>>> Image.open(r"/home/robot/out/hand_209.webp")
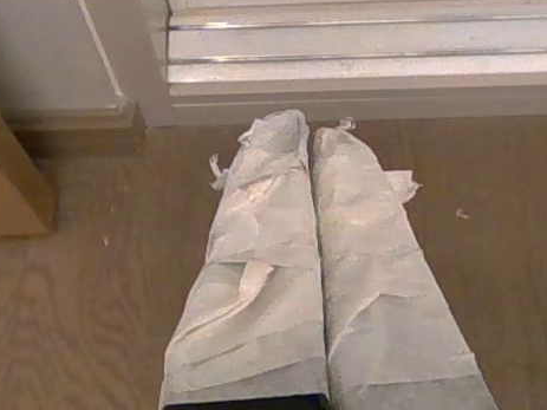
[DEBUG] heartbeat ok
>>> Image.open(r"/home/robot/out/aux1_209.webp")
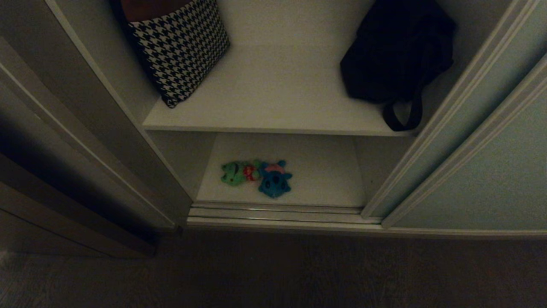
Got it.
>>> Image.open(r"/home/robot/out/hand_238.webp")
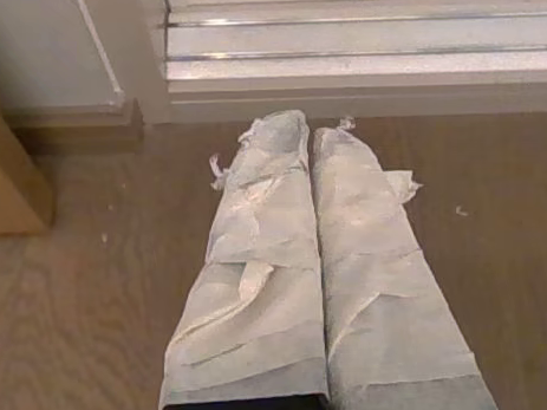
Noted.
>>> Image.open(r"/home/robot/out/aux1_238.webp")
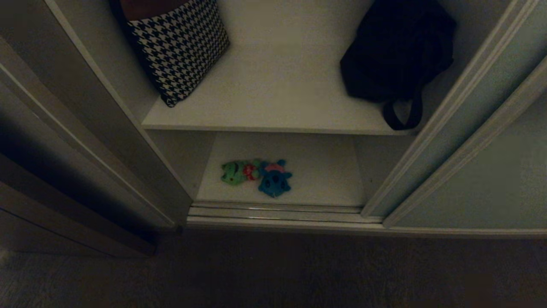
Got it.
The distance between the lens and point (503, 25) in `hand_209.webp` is 0.801 m.
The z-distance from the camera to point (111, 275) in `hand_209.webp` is 0.779 m.
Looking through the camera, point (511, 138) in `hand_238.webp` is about 0.831 m away.
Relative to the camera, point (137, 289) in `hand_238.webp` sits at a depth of 0.771 m.
